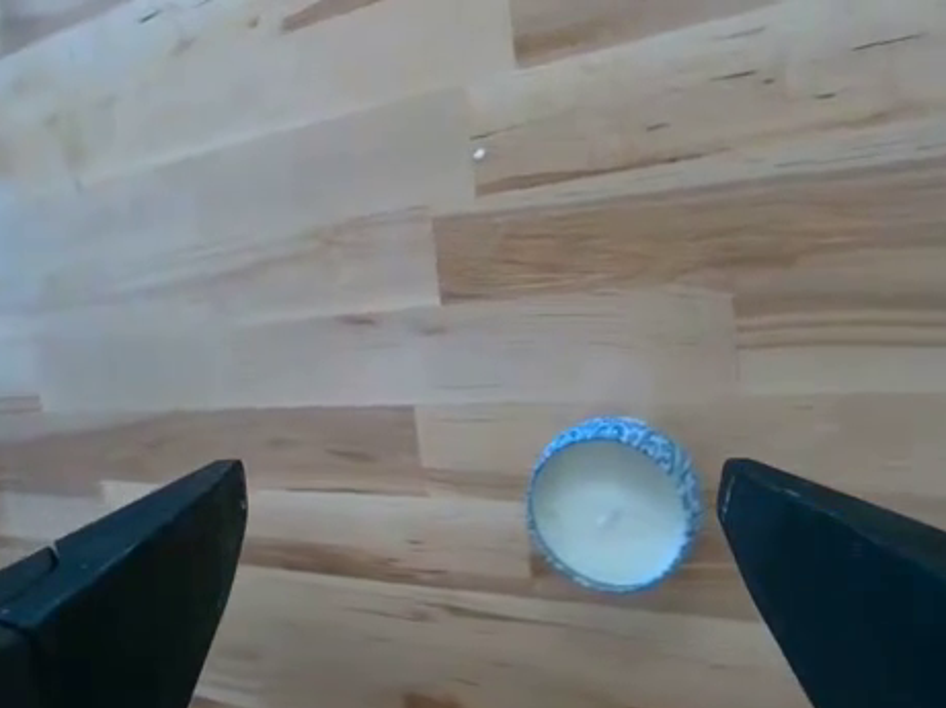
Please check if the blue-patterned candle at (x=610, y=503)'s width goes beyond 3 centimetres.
yes

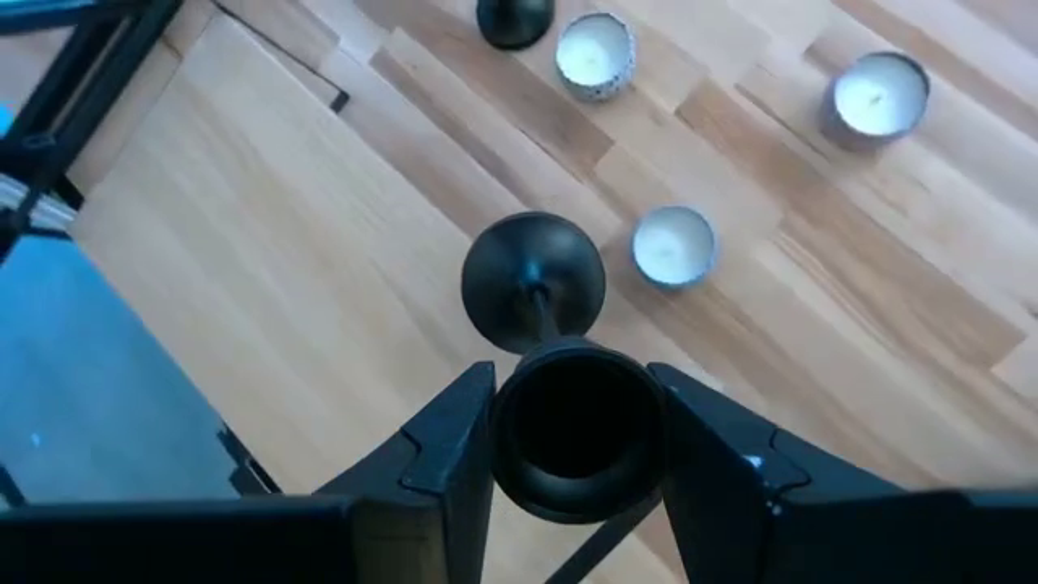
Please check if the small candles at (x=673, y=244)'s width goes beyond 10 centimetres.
no

